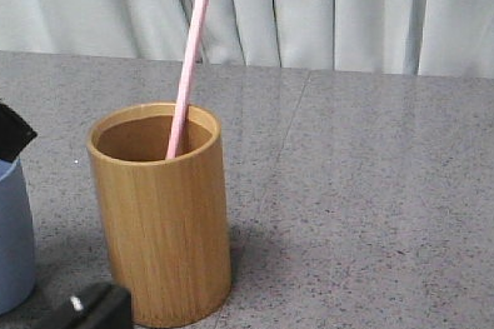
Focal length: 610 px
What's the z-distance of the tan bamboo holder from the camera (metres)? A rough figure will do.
That's 0.37 m.
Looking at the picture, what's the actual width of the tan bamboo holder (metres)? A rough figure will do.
That'd be about 0.08 m.
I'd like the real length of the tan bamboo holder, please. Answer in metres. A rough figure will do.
Estimated 0.15 m.
